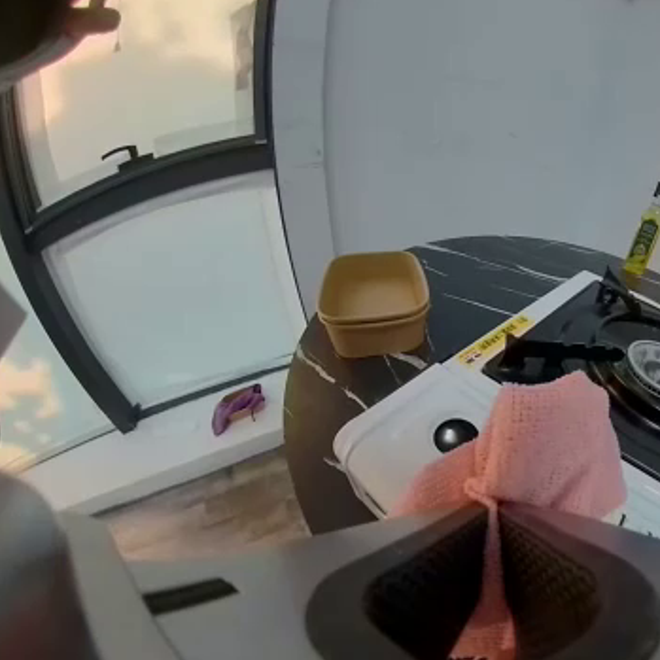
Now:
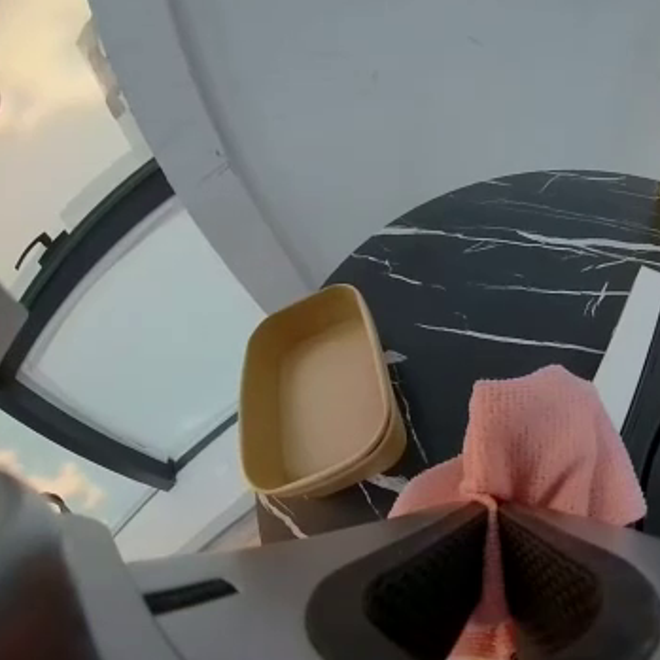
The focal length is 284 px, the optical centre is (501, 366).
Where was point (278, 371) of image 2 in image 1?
[340, 290]
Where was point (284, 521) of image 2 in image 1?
[314, 367]
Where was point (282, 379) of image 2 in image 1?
[341, 295]
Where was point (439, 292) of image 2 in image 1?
[459, 282]
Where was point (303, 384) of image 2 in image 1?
[357, 301]
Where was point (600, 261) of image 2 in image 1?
hidden
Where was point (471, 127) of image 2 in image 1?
[497, 200]
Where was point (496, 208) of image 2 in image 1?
[505, 251]
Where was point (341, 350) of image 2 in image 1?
[388, 291]
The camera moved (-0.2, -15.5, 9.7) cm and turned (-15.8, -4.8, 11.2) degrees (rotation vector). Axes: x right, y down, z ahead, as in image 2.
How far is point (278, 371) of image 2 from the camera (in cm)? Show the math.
In image 1: (340, 290)
Lens distortion: too large to triangulate
Estimated depth ≈ 22.7 cm
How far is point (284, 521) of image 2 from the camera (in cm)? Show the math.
In image 1: (314, 367)
Lens distortion: too large to triangulate
Estimated depth ≈ 17.5 cm
